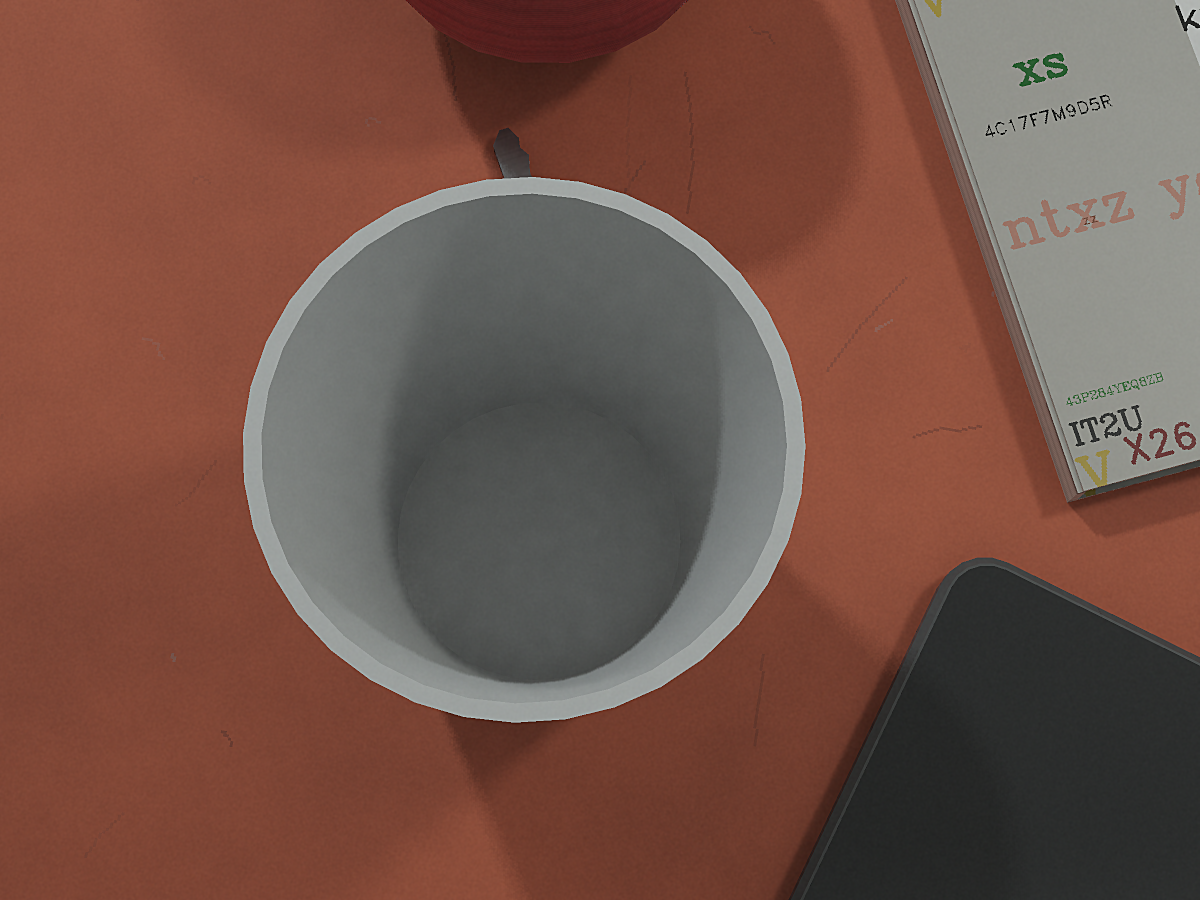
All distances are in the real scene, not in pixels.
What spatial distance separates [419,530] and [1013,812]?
0.13 metres

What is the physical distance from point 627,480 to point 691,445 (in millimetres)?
28

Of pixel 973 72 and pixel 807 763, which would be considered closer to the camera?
pixel 807 763

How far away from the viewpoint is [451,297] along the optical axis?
1.112 feet

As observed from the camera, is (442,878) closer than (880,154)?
Yes

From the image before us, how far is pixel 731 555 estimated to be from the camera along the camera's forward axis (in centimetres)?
32.5

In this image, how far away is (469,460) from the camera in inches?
15.13

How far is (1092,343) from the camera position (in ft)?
1.26

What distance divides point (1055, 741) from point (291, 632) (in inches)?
6.09

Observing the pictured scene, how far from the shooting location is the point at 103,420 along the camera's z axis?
1.281ft

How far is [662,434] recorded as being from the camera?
14.65 inches

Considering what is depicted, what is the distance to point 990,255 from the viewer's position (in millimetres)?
394

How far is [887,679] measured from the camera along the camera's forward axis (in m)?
0.38

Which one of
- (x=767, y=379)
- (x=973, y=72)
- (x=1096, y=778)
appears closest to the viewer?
(x=767, y=379)

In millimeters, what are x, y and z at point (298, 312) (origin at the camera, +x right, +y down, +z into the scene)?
(-50, -23, 307)

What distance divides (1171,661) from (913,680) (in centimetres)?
5.2

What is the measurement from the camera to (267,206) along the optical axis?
1.320 ft

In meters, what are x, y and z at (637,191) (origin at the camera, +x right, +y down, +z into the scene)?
(0.008, -0.056, 0.403)

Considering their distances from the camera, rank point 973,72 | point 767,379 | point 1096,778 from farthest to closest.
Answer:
point 973,72
point 1096,778
point 767,379

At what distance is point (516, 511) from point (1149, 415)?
131 millimetres

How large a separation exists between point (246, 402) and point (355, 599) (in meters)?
0.08

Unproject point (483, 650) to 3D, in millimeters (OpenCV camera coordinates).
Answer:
(-23, 40, 375)
